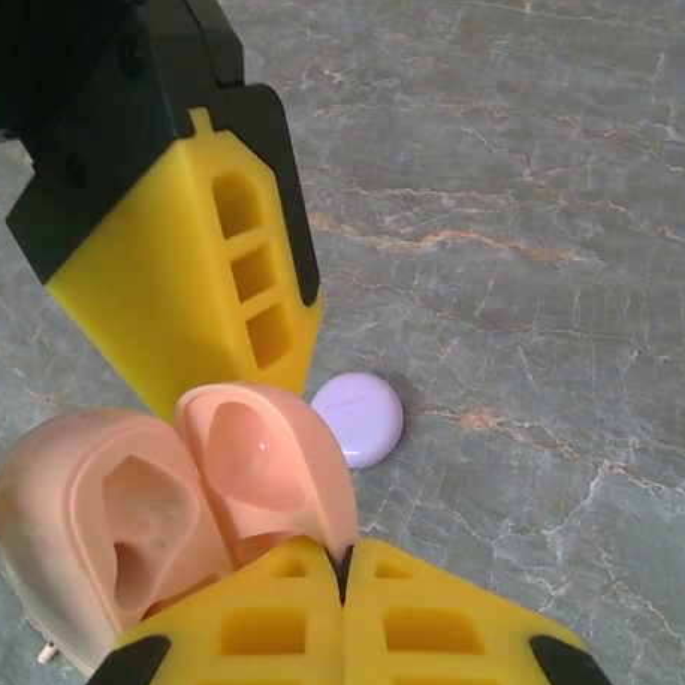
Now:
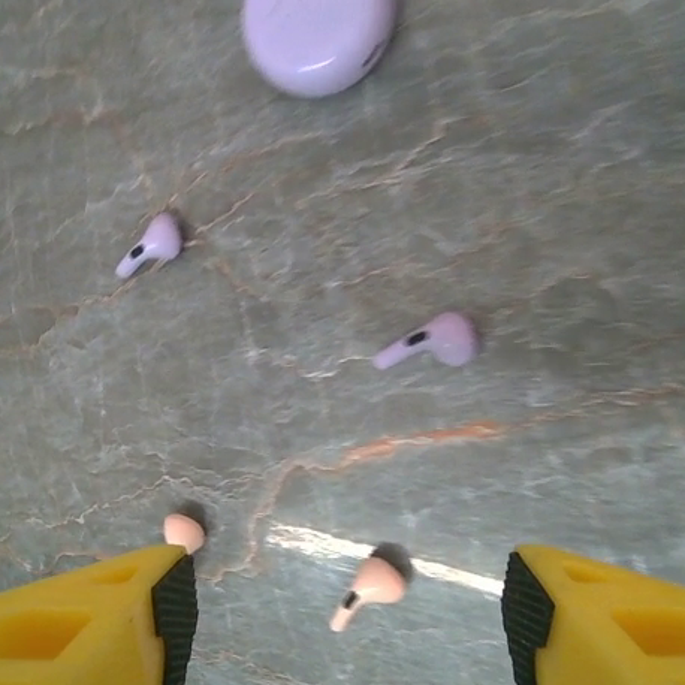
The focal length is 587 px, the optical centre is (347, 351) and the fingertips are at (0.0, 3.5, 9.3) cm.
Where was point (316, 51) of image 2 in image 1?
[354, 443]
